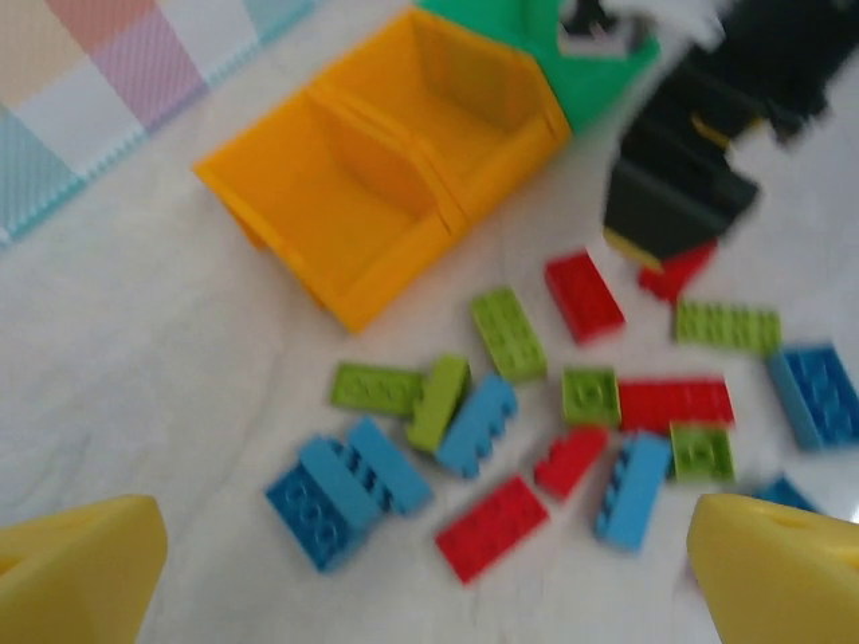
### In this wrist-cam shot, is the blue lego at 642,463 on the left or the right side of the fingers?
right

### What is the Euclidean distance from the gripper fingertips to the lime brick at 502,322 (millimetres)?
269 mm

### Compute the lateral displacement of the blue brick at 810,376 from the center of the fingertips. Give it in millimetres.
right by 237 mm

